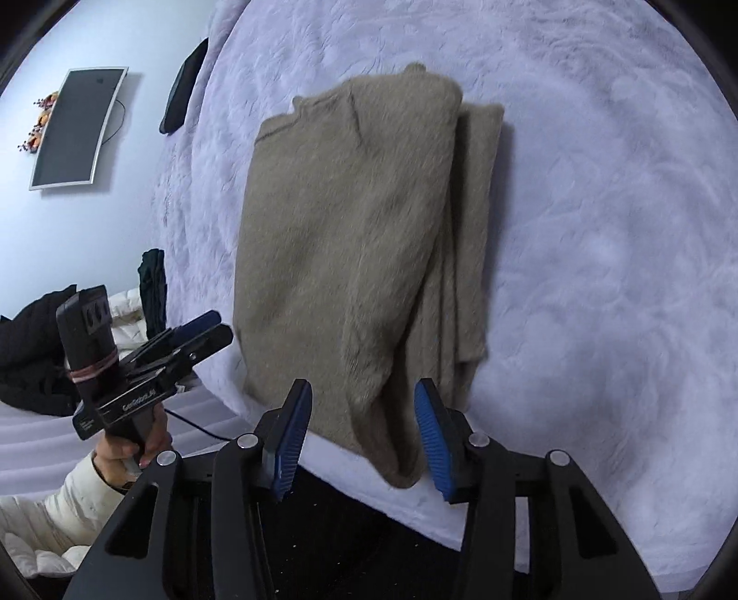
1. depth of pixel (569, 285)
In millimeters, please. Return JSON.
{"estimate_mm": 126}
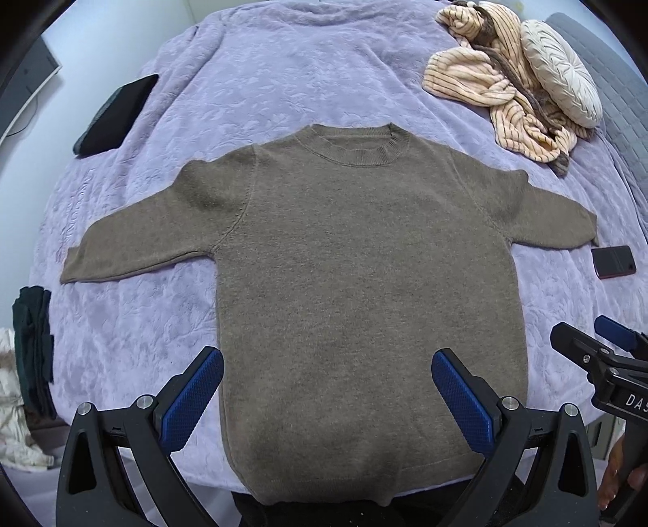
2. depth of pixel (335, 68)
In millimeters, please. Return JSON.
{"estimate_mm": 431}
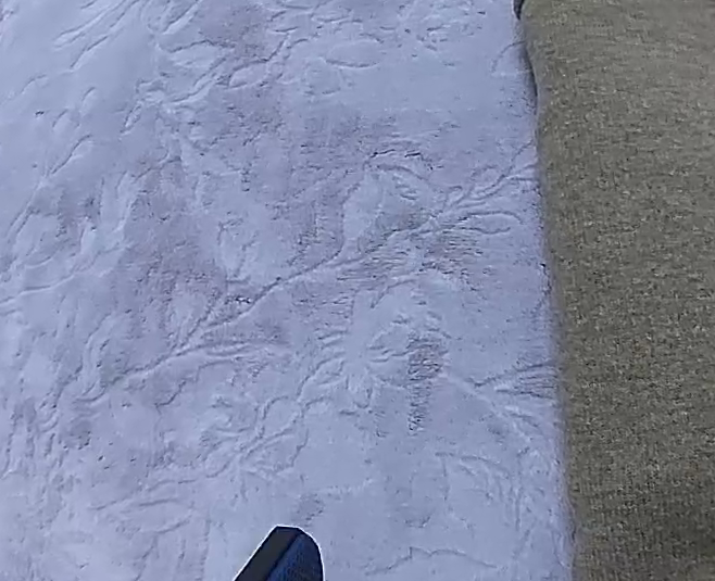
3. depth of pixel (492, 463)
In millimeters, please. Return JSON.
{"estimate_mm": 235}
